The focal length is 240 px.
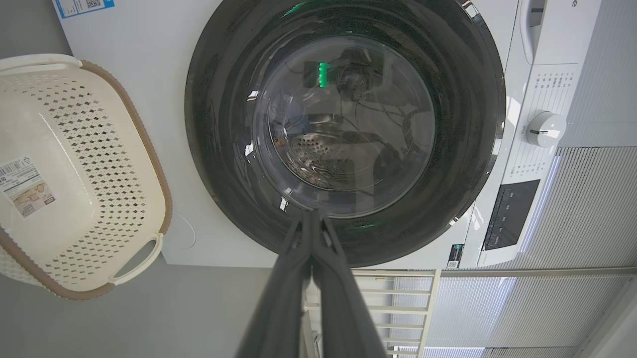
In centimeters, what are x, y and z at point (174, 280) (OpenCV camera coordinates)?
(-35.3, 26.8, 59.2)

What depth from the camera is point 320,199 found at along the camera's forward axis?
447mm

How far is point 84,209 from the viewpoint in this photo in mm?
404

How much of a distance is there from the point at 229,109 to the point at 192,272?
52.7cm

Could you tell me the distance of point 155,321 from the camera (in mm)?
525

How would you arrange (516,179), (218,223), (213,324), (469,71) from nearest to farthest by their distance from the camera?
(469,71) < (516,179) < (218,223) < (213,324)

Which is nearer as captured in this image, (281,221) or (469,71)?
(469,71)

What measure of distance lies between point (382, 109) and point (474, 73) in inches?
4.95

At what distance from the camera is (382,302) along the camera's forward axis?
1.412 metres

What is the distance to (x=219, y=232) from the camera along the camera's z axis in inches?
19.46

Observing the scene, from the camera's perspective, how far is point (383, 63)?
339 mm

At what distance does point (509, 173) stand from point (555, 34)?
0.194m

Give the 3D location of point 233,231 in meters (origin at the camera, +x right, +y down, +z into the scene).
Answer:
(-0.167, 0.120, 0.489)

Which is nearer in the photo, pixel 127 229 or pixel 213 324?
pixel 127 229

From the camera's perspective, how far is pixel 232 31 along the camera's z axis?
11.83 inches

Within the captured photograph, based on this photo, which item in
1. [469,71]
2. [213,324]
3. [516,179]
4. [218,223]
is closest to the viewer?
[469,71]

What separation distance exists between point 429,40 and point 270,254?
458 mm

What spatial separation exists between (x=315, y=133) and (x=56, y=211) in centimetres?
42.9

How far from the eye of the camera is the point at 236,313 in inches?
34.91

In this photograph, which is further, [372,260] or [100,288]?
[372,260]

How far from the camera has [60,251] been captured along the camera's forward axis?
354mm

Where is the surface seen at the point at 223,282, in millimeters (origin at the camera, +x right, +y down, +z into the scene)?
(-315, 376, 816)

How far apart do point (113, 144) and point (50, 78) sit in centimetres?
12.6
